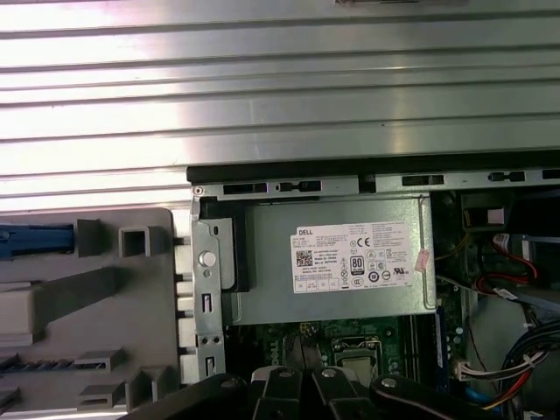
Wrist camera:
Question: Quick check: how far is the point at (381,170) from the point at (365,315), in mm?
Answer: 93

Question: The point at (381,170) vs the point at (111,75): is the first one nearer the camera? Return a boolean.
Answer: True

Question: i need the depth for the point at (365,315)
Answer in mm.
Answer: 223

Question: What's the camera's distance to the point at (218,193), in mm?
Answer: 213

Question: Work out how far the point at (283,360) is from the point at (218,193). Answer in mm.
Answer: 224

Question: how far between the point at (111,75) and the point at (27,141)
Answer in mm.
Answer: 117

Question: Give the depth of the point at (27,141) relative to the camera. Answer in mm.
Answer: 378

